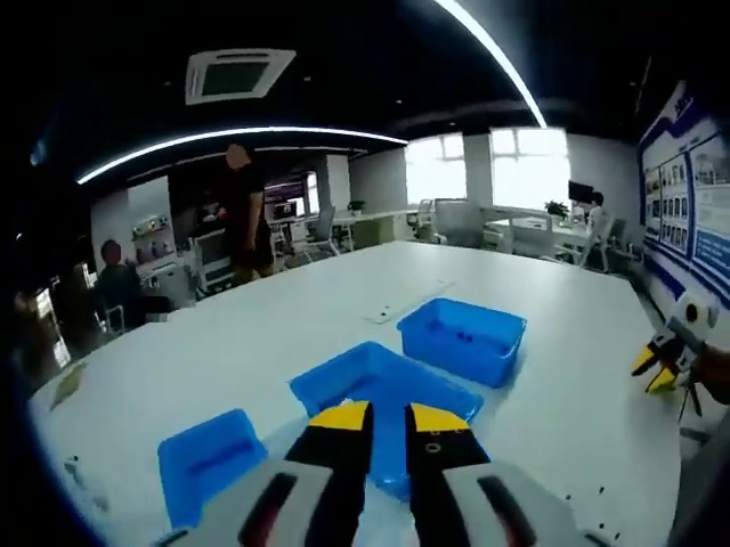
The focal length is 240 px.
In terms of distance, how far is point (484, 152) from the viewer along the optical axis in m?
3.665

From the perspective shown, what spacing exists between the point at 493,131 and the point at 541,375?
15.936ft

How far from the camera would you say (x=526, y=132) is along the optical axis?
299.1 cm

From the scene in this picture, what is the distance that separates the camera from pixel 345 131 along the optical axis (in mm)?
3466

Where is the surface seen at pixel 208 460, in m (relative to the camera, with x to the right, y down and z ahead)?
(-0.192, 0.182, 0.164)

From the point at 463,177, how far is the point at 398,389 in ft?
15.614

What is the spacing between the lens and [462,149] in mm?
3857

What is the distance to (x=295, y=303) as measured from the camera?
582mm

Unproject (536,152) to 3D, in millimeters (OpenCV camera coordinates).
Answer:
(2739, -2556, 3027)

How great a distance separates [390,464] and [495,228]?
2.218m

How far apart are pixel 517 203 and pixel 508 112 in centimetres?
176.8

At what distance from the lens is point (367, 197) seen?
513.5 cm

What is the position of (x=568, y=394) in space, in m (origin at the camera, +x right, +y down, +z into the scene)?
(0.242, 0.128, 0.222)

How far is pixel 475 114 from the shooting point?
306.3 centimetres

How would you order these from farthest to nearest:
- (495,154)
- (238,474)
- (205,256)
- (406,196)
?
(406,196) > (495,154) > (205,256) > (238,474)

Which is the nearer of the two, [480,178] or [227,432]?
[227,432]

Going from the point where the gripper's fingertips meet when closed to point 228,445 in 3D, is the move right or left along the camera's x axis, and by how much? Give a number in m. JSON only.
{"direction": "left", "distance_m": 0.160}

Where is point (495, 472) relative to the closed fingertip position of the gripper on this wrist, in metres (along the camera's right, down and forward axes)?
(0.039, 0.006, -0.069)

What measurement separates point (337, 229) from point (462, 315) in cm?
423.3

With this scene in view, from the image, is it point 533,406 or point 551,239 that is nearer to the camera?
point 533,406

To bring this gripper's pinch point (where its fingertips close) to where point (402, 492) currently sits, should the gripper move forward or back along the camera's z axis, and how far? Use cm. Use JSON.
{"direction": "forward", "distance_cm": 2.5}

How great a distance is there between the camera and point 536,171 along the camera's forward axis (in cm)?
317.5

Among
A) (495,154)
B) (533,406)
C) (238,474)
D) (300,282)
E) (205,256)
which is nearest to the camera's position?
(238,474)

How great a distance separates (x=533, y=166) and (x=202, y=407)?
190.38 inches

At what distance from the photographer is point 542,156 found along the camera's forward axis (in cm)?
299.0

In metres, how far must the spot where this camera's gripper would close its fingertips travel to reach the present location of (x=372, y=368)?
0.183

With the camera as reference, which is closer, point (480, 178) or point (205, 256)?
point (205, 256)
